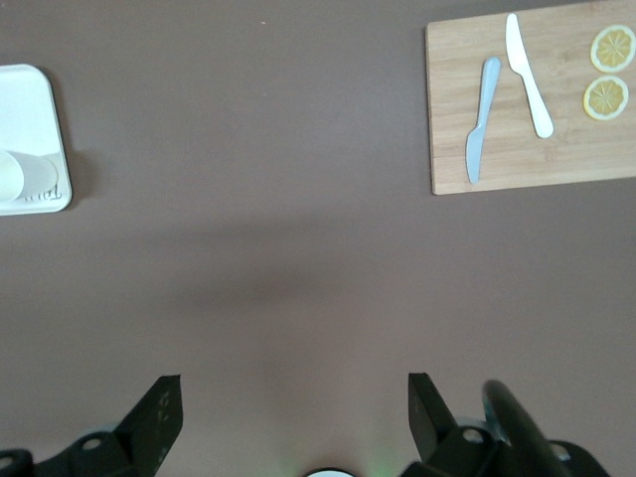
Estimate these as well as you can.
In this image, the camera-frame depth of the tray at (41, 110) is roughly 58.5 cm.
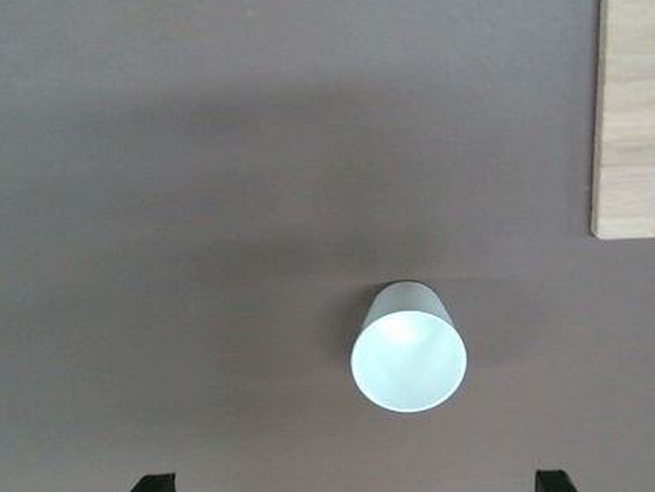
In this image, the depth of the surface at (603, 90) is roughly 40.1 cm.
